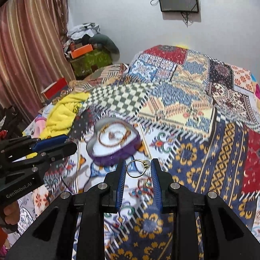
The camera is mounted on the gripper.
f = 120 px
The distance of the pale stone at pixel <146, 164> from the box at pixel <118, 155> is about 0.05 m.
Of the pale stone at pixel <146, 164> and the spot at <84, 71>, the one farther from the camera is the spot at <84, 71>.
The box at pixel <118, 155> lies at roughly 0.21 m from the camera.
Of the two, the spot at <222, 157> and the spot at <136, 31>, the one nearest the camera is the spot at <222, 157>.
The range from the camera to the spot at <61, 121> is 0.46 m.
